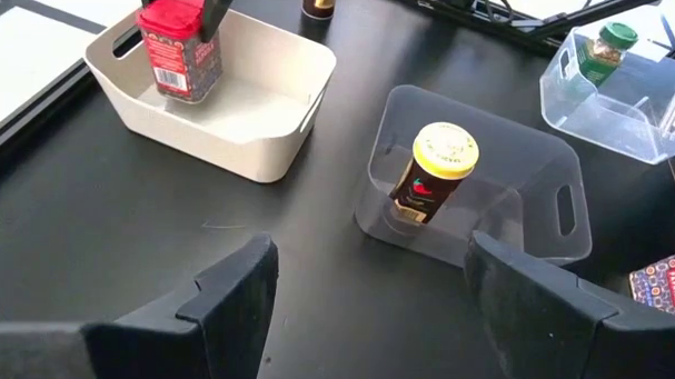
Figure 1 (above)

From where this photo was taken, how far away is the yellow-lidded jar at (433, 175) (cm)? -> About 27.6 cm
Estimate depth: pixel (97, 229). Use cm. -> About 30.6 cm
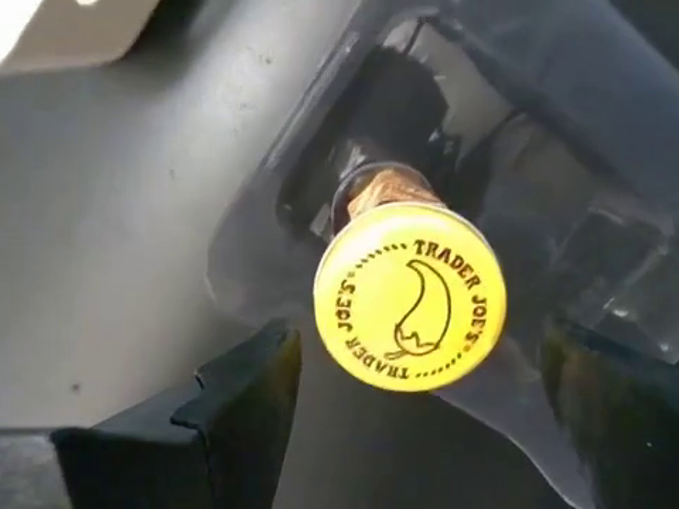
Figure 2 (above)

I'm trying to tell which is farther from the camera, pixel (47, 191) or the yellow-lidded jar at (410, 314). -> Pixel (47, 191)
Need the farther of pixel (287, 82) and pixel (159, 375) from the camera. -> Pixel (159, 375)
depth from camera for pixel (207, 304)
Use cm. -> About 24.0 cm
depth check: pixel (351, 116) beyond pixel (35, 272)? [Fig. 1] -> Yes
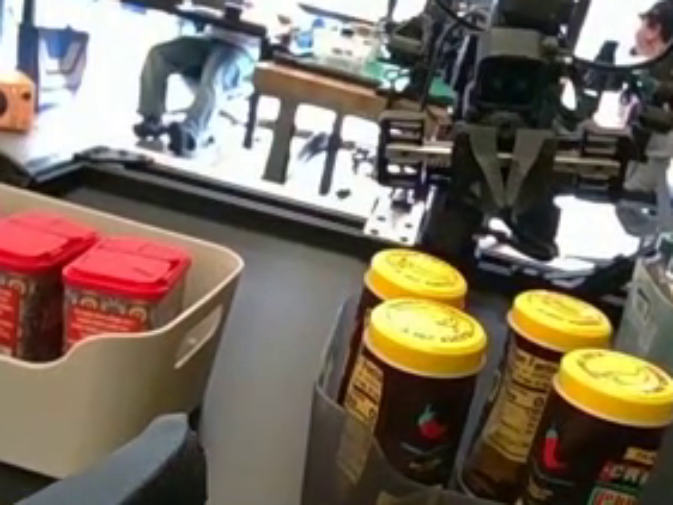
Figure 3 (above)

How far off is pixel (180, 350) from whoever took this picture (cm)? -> About 38.5 cm
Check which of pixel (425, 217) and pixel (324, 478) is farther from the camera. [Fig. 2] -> Pixel (324, 478)
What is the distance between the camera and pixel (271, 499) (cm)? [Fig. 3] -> About 40.1 cm
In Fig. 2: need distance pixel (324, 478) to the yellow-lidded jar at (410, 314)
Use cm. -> About 20.8 cm
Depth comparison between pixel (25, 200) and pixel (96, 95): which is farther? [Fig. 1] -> Pixel (96, 95)
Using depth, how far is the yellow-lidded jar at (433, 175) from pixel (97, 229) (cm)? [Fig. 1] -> About 28.4 cm
